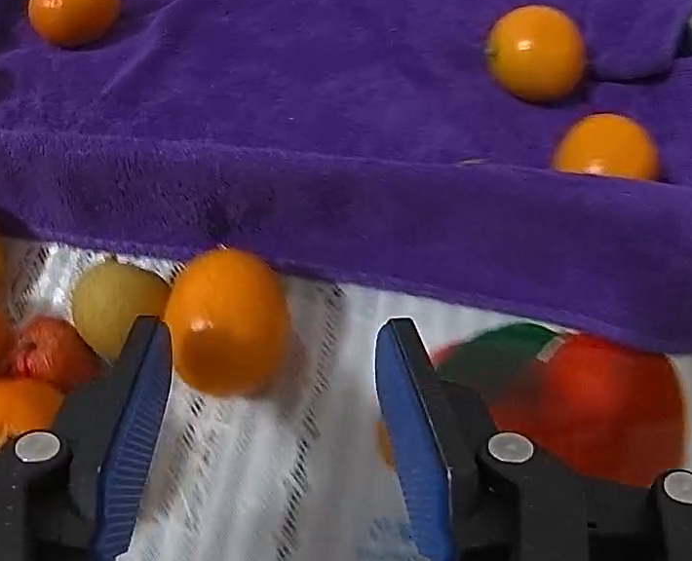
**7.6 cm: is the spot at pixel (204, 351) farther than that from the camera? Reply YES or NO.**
YES

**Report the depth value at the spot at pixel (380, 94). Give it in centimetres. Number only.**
20.3

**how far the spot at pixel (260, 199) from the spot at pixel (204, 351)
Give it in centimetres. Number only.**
4.2

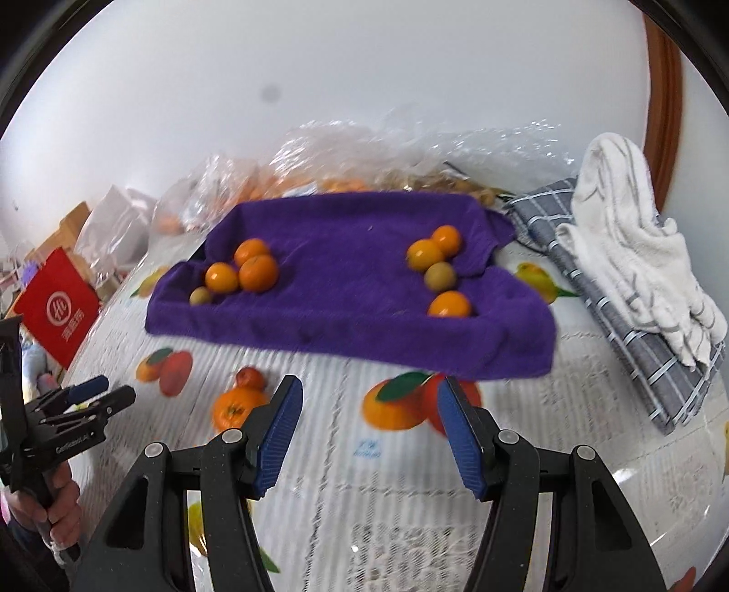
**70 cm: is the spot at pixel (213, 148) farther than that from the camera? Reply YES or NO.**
NO

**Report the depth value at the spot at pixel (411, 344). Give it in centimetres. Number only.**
19.4

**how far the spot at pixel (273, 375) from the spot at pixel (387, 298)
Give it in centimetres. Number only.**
11.8

